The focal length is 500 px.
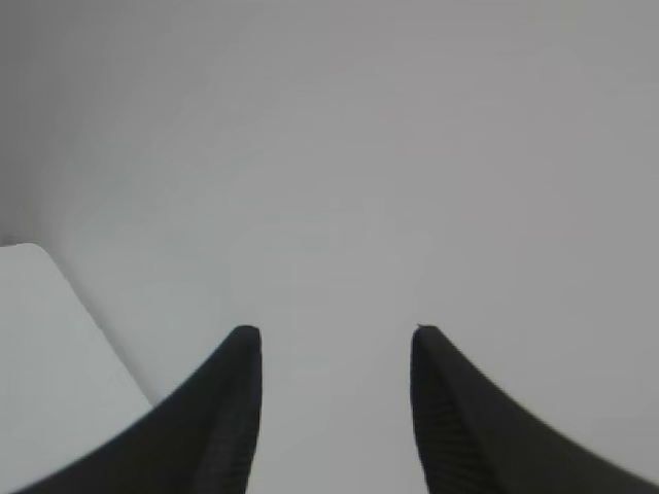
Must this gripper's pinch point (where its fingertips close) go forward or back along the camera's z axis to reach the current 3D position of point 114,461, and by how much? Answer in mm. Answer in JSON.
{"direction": "back", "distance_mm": 52}

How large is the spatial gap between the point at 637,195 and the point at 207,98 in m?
0.50

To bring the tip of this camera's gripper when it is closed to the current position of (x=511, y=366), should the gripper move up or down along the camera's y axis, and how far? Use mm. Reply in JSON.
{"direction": "down", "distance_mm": 118}

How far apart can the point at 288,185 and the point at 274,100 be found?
10.7 cm

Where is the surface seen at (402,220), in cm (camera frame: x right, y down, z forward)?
(8.4, -1.1, 58.9)

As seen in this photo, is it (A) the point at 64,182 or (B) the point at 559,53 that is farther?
(A) the point at 64,182

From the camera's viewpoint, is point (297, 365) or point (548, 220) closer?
point (548, 220)

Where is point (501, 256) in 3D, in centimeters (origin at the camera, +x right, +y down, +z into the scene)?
(18.6, 2.9, 55.0)

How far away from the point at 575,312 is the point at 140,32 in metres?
0.61

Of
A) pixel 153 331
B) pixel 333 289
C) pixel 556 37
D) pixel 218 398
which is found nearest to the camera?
pixel 218 398

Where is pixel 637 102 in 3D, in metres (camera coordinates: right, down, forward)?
(0.301, -0.125, 0.499)

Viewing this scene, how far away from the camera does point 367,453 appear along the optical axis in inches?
28.43

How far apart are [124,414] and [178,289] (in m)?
0.19

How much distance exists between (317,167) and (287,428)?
15.59 inches

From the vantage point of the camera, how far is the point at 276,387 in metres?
0.74

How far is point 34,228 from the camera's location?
769mm

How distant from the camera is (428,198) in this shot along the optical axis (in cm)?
57.1

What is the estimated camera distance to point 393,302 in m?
0.64

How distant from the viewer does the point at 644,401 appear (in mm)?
537

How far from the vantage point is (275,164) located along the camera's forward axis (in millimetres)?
639

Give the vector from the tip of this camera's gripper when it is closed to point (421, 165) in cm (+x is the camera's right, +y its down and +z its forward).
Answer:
(10.0, -10.4, 44.3)

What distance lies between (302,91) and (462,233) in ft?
0.80

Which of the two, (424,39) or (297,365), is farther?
(297,365)

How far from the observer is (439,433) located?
9.6cm

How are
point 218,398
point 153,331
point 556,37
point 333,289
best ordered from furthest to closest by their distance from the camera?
point 153,331
point 333,289
point 556,37
point 218,398

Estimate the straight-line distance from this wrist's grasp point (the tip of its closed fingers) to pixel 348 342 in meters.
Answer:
0.58

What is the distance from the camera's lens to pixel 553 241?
0.53m
